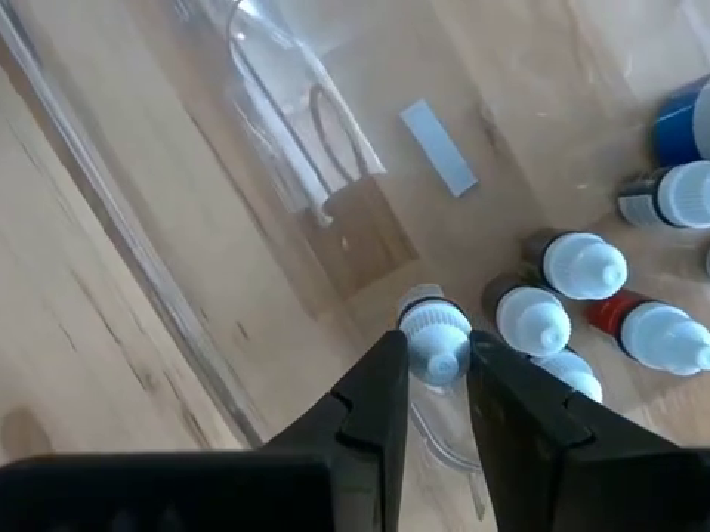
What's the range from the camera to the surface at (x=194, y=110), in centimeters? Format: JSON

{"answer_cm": 16.3}

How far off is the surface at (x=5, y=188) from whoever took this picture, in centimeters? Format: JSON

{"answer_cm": 17.0}

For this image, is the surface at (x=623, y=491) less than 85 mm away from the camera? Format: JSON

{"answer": true}

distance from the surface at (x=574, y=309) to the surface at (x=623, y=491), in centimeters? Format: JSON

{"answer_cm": 12.7}

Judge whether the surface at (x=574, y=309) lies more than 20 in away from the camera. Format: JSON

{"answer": false}

